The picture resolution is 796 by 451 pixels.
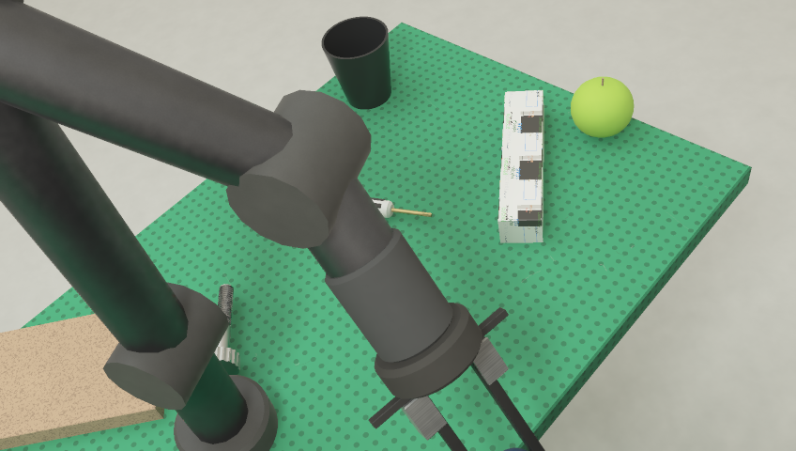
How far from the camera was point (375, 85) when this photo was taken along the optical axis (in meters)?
1.008

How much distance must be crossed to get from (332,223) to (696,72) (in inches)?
71.11

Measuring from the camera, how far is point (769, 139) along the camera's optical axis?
6.174 ft

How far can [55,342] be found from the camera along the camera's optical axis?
0.850 meters

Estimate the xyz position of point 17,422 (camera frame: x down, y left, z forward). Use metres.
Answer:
(0.195, 0.377, 0.793)

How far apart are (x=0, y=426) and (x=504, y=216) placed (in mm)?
548

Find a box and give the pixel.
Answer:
(522, 168)

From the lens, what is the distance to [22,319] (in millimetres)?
1921

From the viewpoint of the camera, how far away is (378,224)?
52.7 centimetres

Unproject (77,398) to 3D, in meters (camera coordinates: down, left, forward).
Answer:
(0.173, 0.320, 0.799)

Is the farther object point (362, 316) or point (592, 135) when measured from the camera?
point (592, 135)

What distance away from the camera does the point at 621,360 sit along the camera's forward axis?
1.581 meters

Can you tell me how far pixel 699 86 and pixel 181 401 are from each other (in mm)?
1761

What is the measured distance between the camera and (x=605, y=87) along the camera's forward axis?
893 mm

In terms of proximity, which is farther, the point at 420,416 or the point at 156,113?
the point at 420,416

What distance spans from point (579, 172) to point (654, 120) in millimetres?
1178

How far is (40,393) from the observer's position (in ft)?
2.660
